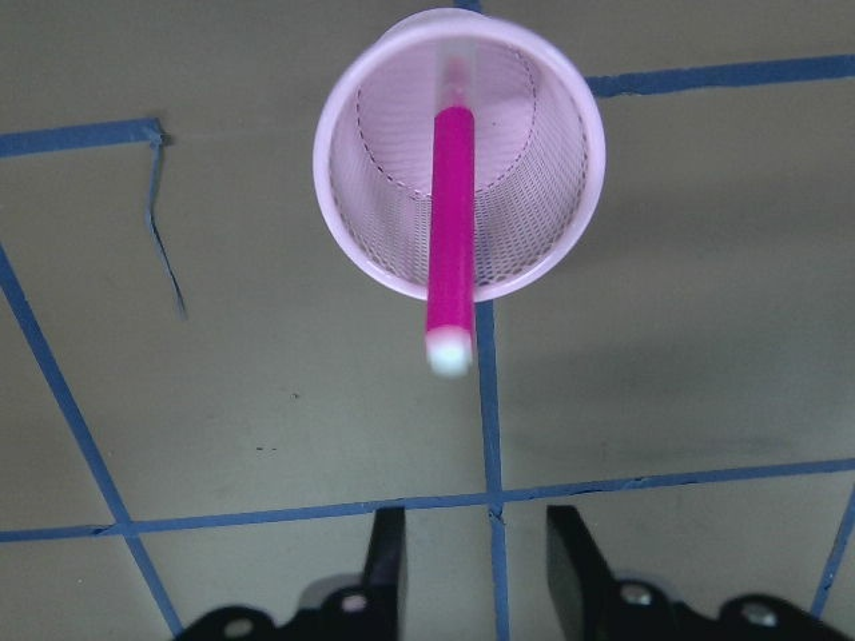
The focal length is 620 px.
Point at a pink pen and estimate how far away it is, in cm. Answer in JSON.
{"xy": [449, 323], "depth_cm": 18.1}
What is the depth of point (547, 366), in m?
0.35
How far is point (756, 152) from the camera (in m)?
0.29
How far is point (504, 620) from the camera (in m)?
0.46
